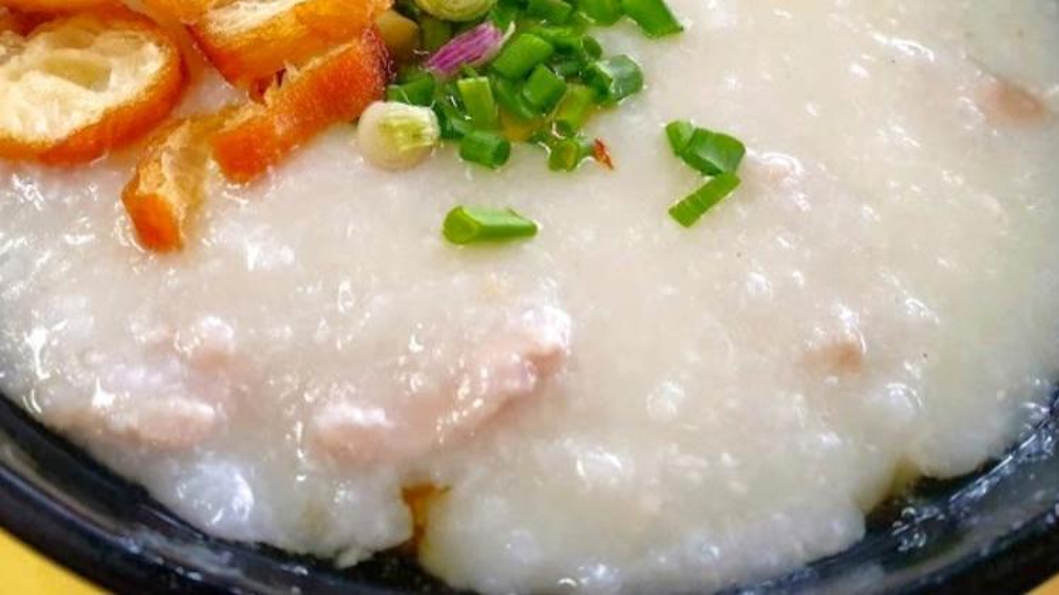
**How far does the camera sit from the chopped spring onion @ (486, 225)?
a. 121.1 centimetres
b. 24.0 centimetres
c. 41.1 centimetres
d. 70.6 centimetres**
b

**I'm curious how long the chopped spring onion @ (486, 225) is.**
1.1 centimetres

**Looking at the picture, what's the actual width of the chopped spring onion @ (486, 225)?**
0.4 centimetres

